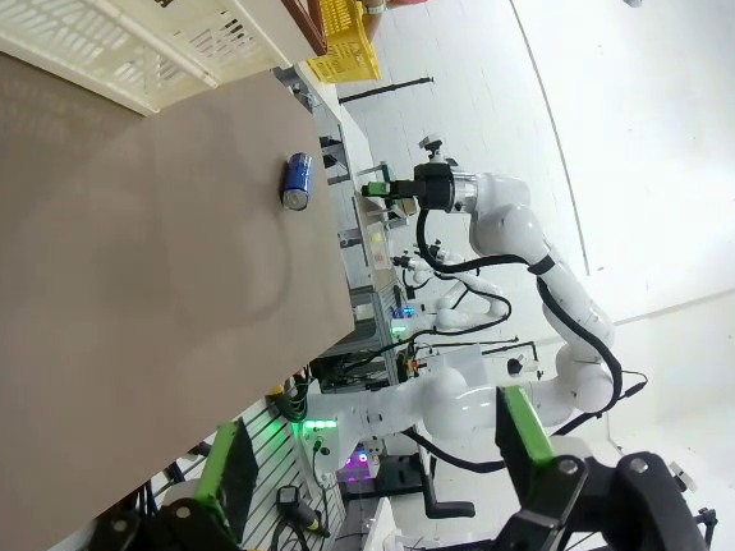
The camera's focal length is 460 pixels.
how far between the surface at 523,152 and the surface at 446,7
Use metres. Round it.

It comes to 1.69 metres.

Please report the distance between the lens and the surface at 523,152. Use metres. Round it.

The surface at 523,152 sits about 4.09 metres away.

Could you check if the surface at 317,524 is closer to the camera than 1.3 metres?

yep

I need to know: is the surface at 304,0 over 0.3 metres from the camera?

yep

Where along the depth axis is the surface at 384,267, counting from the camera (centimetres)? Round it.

It's about 289 centimetres away.

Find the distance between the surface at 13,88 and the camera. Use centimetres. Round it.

Around 25 centimetres.

